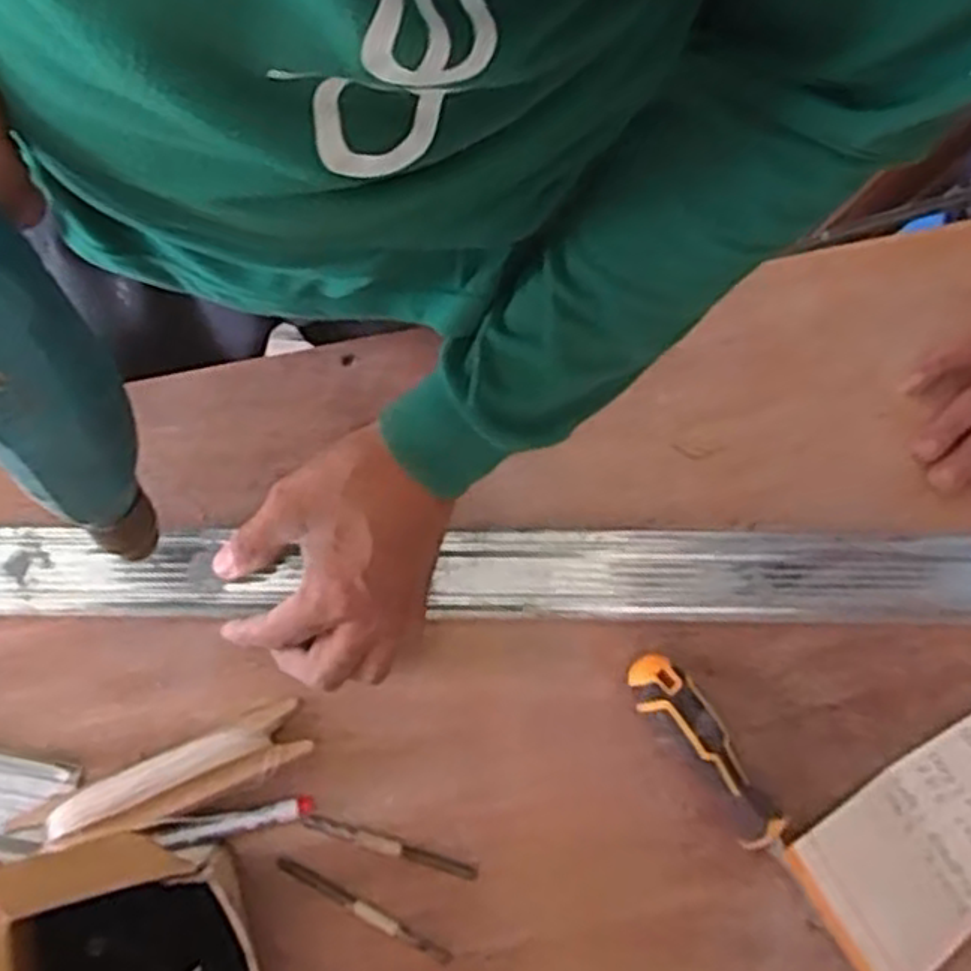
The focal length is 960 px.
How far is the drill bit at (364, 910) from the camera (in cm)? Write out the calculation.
Edges: (278, 857), (447, 963)
True size ≈ 10.5 cm
Apparent size = √((447 − 278)² + (963 − 857)²) = 199 px
Distance = focal length × true size ÷ apparent size = 960 × 10.5 ÷ 199 = 50.7 cm
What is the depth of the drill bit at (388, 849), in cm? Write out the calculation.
Edges: (299, 818), (478, 873)
True size ≈ 10.1 cm
Apparent size = √((478 − 299)² + (873 − 818)²) = 187 px
Distance = focal length × true size ÷ apparent size = 960 × 10.1 ÷ 187 = 51.9 cm
